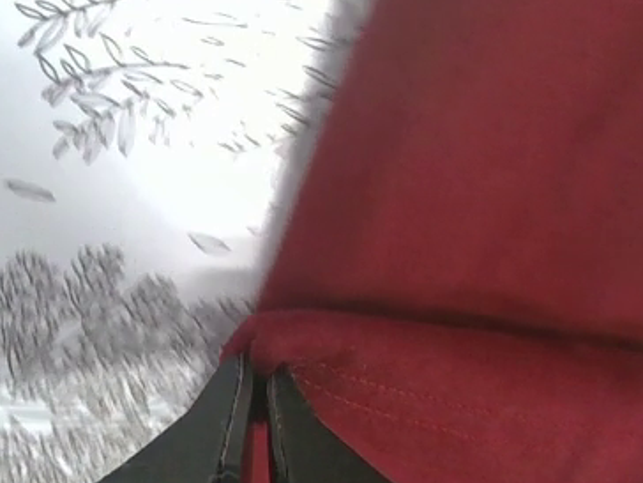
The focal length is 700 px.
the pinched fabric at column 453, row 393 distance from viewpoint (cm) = 16
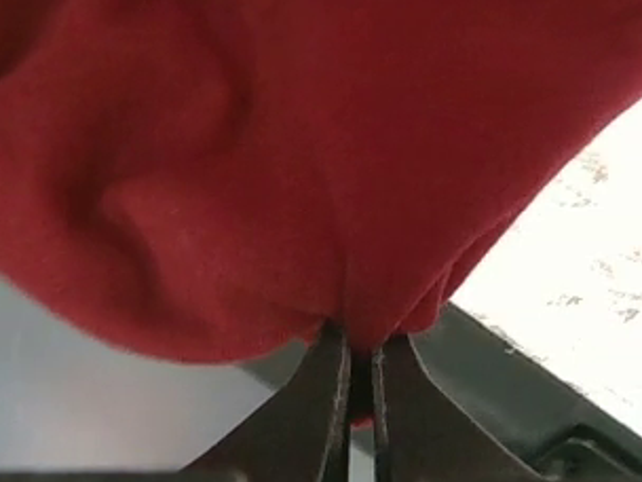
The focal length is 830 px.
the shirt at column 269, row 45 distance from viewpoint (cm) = 23
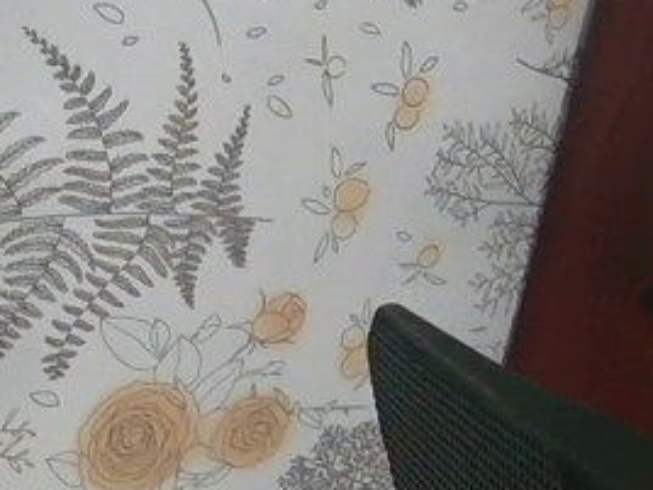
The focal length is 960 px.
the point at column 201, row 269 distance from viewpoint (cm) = 28
